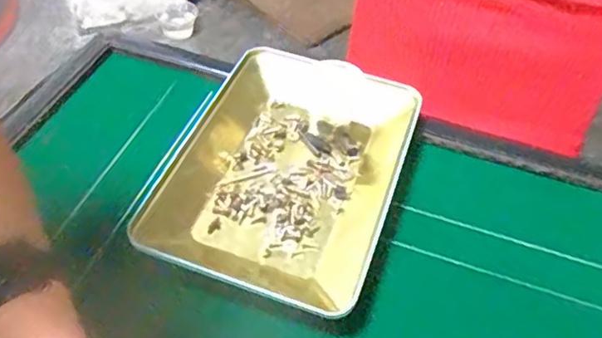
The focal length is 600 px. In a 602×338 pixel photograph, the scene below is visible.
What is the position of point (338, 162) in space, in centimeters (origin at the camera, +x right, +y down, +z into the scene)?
(3.9, -0.7, 63.4)

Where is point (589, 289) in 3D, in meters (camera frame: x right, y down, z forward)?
(0.265, 0.111, 0.565)

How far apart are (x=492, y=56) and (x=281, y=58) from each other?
32.7 centimetres

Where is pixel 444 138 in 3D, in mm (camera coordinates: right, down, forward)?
(162, -35, 683)

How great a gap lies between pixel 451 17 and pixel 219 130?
38.7 cm

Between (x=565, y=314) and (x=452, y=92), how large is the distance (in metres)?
0.395

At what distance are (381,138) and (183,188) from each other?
224 mm

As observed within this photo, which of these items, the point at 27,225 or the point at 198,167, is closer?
the point at 27,225

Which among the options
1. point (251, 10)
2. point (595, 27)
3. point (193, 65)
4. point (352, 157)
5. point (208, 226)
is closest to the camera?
point (208, 226)

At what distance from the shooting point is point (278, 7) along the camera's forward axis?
2150mm

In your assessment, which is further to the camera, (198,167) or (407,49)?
(407,49)

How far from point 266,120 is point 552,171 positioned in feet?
1.035

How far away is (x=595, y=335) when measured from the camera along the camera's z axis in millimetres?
534

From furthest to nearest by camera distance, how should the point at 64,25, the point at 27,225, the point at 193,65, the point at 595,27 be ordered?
the point at 64,25 > the point at 595,27 > the point at 193,65 > the point at 27,225

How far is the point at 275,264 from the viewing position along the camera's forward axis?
0.554 meters

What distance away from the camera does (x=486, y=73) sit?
85.0 cm

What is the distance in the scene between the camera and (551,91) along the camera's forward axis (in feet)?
2.771

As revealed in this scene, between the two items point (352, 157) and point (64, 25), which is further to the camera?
point (64, 25)

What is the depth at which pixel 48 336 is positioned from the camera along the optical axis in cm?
36.7

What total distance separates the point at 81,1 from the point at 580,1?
1.473 meters

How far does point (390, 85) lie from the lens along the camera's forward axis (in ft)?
2.224

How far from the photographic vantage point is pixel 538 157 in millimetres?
669

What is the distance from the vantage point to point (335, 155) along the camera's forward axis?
2.095ft
